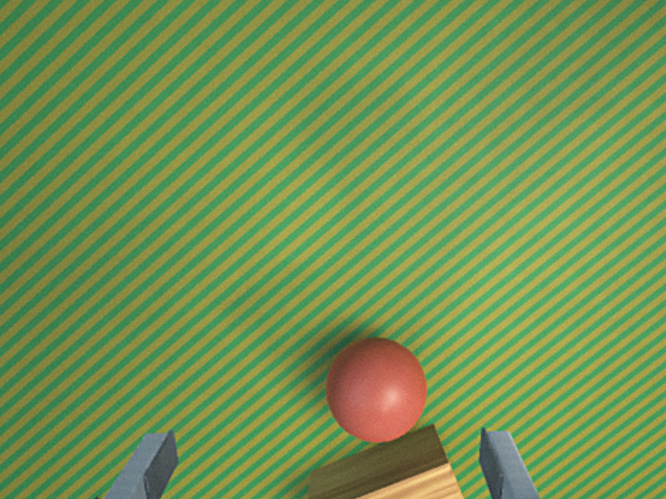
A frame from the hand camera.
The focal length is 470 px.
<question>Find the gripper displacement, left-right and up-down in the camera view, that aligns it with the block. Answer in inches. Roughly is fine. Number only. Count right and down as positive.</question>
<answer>[1, 4]</answer>
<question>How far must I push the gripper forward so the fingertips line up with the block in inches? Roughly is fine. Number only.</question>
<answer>4</answer>
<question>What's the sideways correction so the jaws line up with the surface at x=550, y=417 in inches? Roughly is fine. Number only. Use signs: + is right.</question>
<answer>5</answer>
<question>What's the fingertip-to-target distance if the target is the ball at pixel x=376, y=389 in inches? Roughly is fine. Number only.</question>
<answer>4</answer>
